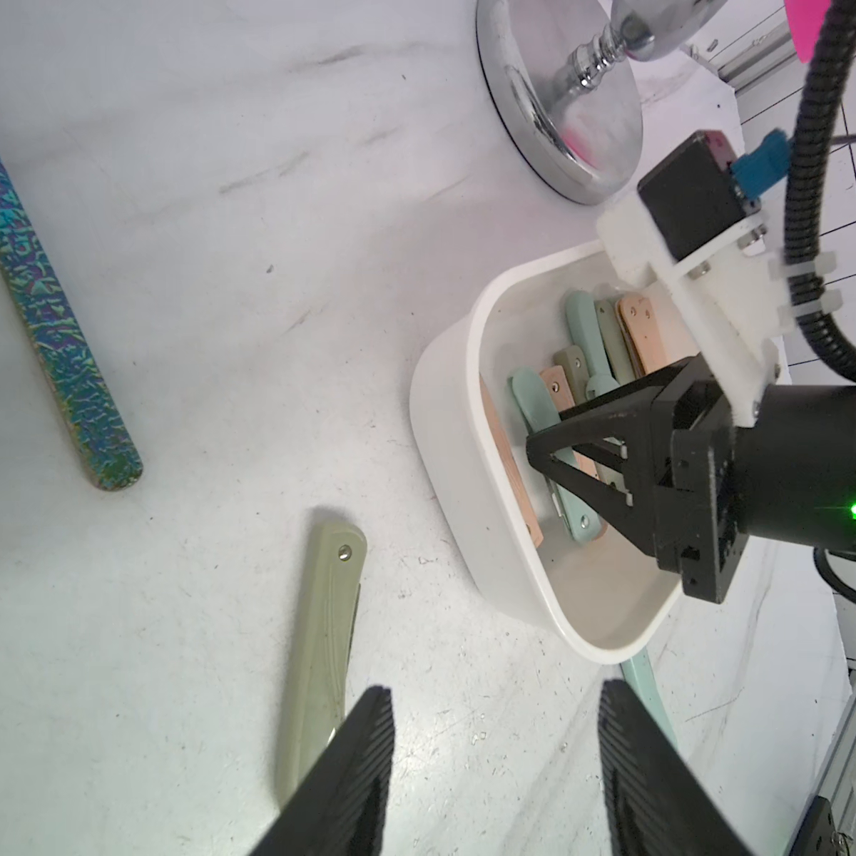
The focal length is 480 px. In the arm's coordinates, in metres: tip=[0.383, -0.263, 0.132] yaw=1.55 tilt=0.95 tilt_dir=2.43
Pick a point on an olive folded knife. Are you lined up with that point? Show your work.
Olive folded knife: at (323, 653)
Going straight down, the gripper lands at: (479, 702)
Gap right in the image ≈ 0.013 m (as if seen from straight overhead; perspective puts the point's pixel left of the landing spot)
Gap up in the image ≈ -0.009 m (as if seen from straight overhead; perspective puts the point's pixel above the landing spot)
Image right, in the arm's axes = (cos(yaw), sin(yaw)) = (cos(1.55), sin(1.55)) = (0.021, 1.000)
Image up, in the arm's axes = (-sin(yaw), cos(yaw)) = (-1.000, 0.021)
Move = gap right × image right + gap up × image up = 0.013 × (0.021, 1.000) + (-0.009) × (-1.000, 0.021) = (0.009, 0.013) m
Goal = tip + move = (0.383, -0.263) + (0.009, 0.013) = (0.392, -0.250) m
Distance to move = √(0.009² + 0.013²) = 0.016 m
Lined up (within 0.02 m)? 0.016 < 0.02, so yes
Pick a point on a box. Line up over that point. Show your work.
Box: at (436, 414)
Going straight down, the gripper lands at: (479, 702)
Gap right in the image ≈ 0.043 m (as if seen from straight overhead; perspective puts the point's pixel left of the landing spot)
Gap up in the image ≈ 0.075 m
Image right, in the arm's axes = (cos(yaw), sin(yaw)) = (cos(1.55), sin(1.55)) = (0.021, 1.000)
Image up, in the arm's axes = (-sin(yaw), cos(yaw)) = (-1.000, 0.021)
Move = gap right × image right + gap up × image up = 0.043 × (0.021, 1.000) + 0.075 × (-1.000, 0.021) = (-0.074, 0.045) m
Goal = tip + move = (0.383, -0.263) + (-0.074, 0.045) = (0.309, -0.218) m
Distance to move = √((-0.074)² + 0.045²) = 0.087 m
Lined up to begin with (within 0.02 m)? 0.087 ≥ 0.02, so no
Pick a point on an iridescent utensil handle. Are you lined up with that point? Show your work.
Iridescent utensil handle: at (29, 275)
Going straight down, the gripper lands at: (479, 702)
Gap right in the image ≈ -0.082 m
Gap up in the image ≈ 0.101 m
Image right, in the arm's axes = (cos(yaw), sin(yaw)) = (cos(1.55), sin(1.55)) = (0.021, 1.000)
Image up, in the arm's axes = (-sin(yaw), cos(yaw)) = (-1.000, 0.021)
Move = gap right × image right + gap up × image up = -0.082 × (0.021, 1.000) + 0.101 × (-1.000, 0.021) = (-0.103, -0.080) m
Goal = tip + move = (0.383, -0.263) + (-0.103, -0.080) = (0.280, -0.343) m
Distance to move = √((-0.103)² + (-0.080)²) = 0.130 m
Lined up (within 0.02 m)? 0.130 ≥ 0.02, so no
